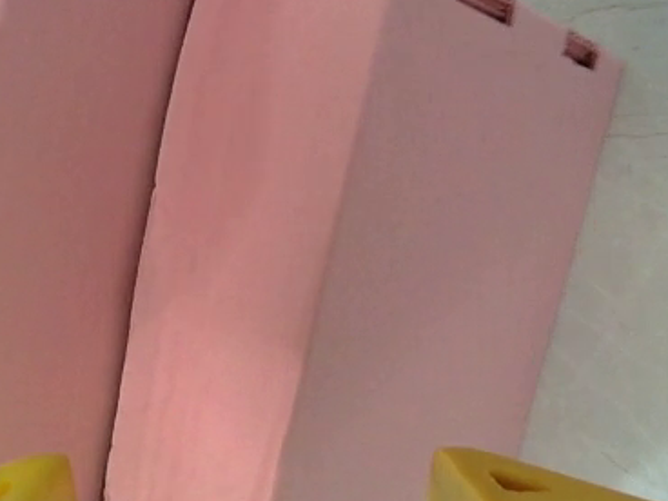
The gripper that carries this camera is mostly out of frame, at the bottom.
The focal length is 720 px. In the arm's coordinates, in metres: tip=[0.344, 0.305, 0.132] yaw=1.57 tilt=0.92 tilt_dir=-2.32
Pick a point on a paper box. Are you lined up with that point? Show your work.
Paper box: at (383, 133)
Spot straight below the gripper: (580, 398)
Error right in the image ≈ 0.008 m, ignoring height (the point only appears left of the landing spot because of the viewpoint)
Error up in the image ≈ 0.050 m
Image right, in the arm's axes = (cos(yaw), sin(yaw)) = (cos(1.57), sin(1.57)) = (0.001, 1.000)
Image up, in the arm's axes = (-sin(yaw), cos(yaw)) = (-1.000, 0.001)
Move = error right × image right + error up × image up = 0.008 × (0.001, 1.000) + 0.050 × (-1.000, 0.001) = (-0.050, 0.008) m
Target = tip + move = (0.344, 0.305) + (-0.050, 0.008) = (0.294, 0.313) m
Length of the move = √((-0.050)² + 0.008²) = 0.051 m
Lined up (within 0.02 m)? 0.051 ≥ 0.02, so no
